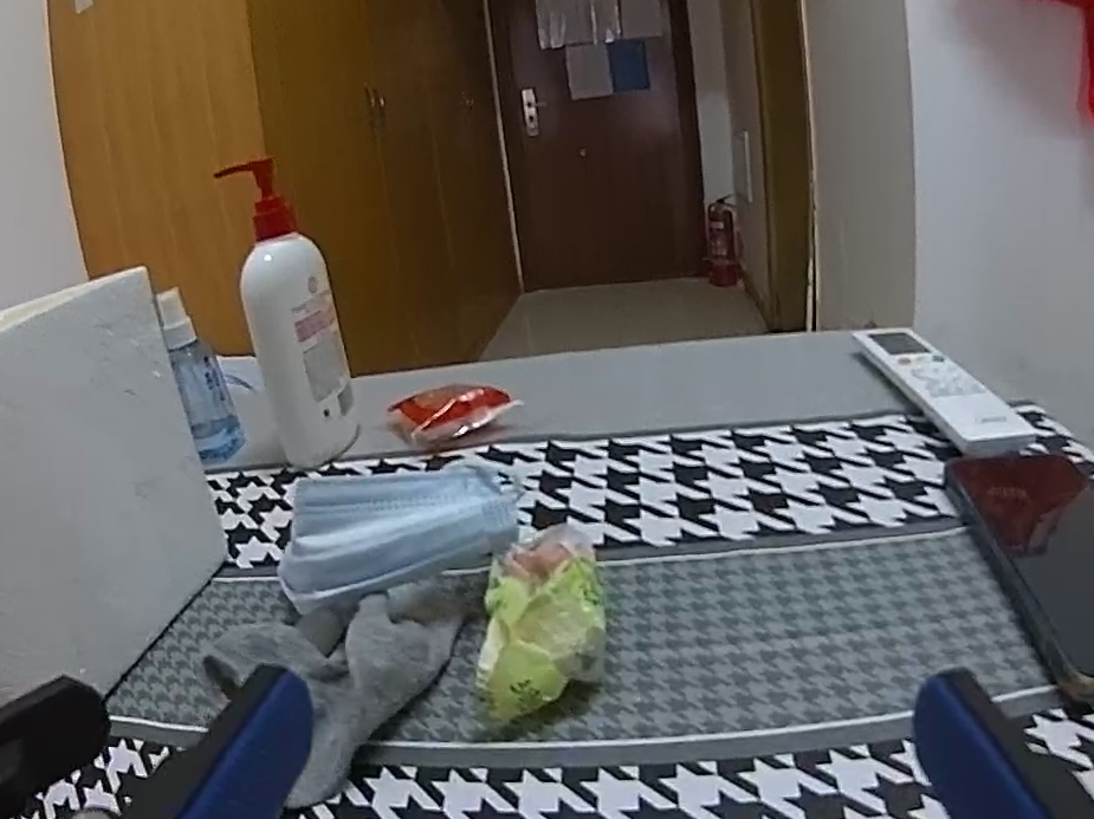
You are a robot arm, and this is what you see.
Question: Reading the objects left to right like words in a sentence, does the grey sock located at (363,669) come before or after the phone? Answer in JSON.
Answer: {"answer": "before"}

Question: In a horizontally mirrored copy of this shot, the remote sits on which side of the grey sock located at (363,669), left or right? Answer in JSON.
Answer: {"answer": "left"}

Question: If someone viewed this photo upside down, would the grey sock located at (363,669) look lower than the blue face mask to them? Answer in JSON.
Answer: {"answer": "no"}

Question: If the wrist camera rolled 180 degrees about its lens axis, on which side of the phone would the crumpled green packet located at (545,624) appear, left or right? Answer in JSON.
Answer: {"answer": "right"}

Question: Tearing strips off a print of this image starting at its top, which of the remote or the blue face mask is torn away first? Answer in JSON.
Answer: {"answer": "the remote"}

